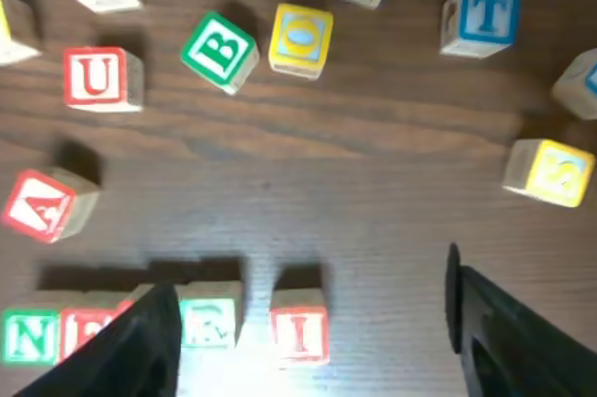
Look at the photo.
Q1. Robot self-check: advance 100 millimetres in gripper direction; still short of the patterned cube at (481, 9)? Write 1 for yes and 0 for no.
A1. 1

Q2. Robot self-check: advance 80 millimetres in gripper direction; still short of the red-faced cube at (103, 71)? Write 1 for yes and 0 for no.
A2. 1

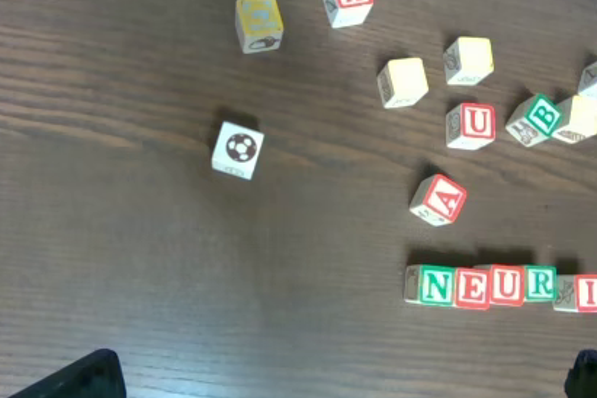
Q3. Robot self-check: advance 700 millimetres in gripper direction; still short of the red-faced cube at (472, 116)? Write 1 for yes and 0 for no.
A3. 0

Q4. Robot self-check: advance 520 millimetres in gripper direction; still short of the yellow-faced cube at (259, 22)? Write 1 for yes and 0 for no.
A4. 0

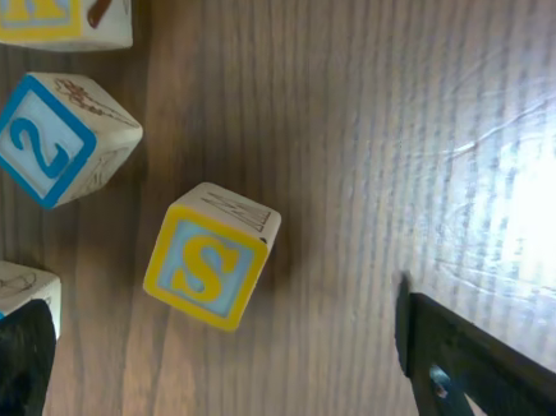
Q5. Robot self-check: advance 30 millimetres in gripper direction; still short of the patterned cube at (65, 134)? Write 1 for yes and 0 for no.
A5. 1

